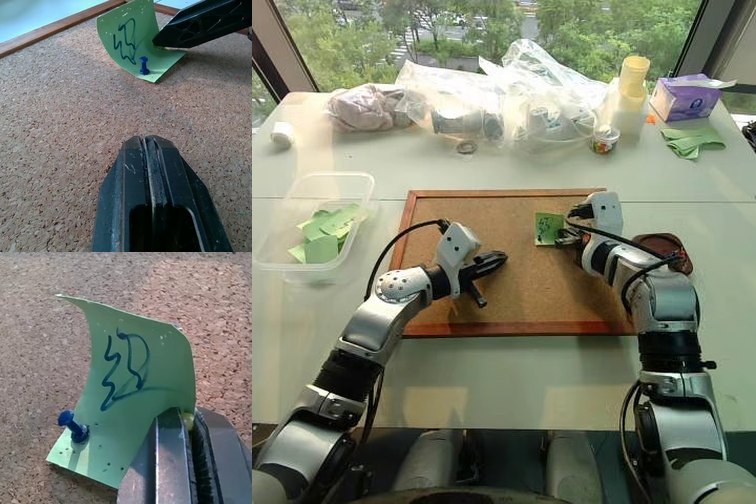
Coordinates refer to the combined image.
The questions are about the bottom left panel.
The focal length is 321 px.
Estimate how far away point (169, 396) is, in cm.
10.5
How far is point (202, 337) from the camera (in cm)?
12.9
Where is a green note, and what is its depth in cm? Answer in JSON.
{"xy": [127, 396], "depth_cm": 11.4}
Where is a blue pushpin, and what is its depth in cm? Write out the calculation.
Position in the image: (75, 427)
Edge pixels: (61, 412), (85, 439)
Apparent span = √((85 - 61)² + (439 - 412)²) = 36 px
True span ≈ 1.4 cm
Distance from the camera = focal length · true span / apparent span = 321 · 1.4 / 36 = 12.5 cm
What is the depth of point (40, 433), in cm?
12.8
